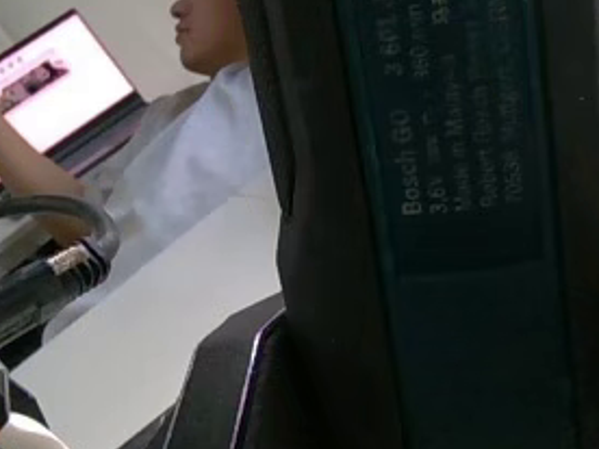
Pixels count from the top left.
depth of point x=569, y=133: 6.3cm
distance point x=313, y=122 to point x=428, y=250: 1.4cm
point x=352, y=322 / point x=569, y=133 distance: 2.5cm
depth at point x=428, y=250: 6.8cm
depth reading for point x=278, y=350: 8.0cm
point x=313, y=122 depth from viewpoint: 6.9cm
